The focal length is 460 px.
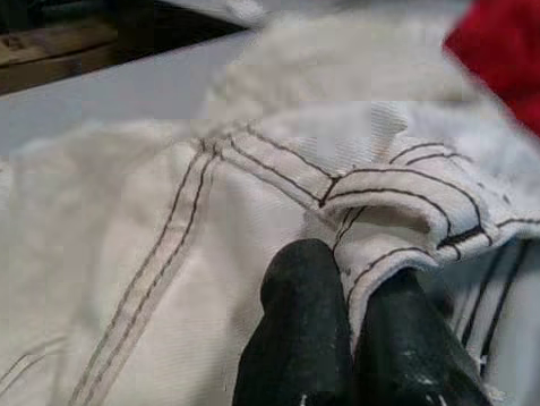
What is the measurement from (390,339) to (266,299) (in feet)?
0.069

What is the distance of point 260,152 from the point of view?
13.7cm

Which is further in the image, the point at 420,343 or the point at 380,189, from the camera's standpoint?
the point at 380,189

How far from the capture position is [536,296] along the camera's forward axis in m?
0.096

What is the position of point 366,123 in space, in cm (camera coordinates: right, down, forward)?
(2.7, -2.2, 12.7)

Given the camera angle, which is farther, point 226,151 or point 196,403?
point 226,151

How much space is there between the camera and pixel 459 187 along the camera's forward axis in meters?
0.084

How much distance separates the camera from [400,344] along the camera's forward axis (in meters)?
0.061

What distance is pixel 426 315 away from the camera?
6.3 cm

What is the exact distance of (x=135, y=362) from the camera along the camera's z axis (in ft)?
0.353

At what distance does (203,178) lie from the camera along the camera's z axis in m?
0.145

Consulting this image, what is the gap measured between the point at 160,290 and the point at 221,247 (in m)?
0.019

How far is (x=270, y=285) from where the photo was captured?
75 millimetres

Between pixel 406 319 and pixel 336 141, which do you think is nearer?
pixel 406 319

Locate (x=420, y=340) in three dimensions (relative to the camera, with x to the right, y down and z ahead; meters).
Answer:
(0.021, 0.019, 0.060)

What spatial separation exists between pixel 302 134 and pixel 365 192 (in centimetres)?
4.9

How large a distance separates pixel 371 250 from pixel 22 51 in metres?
1.349
